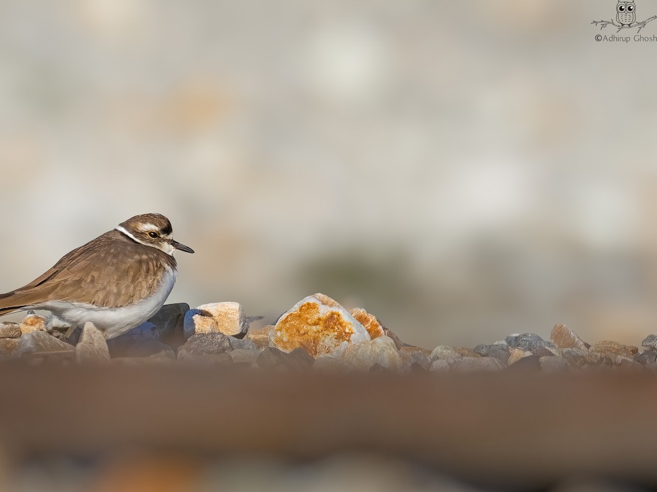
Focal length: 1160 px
The estimated length of the gray pebble seen at (527, 341) is 4.6 cm.
The physical length of the white rock seen at (373, 354) comes to roughly 4.4 cm.
End to end, the small stone seen at (317, 327) spans about 8.0 cm.
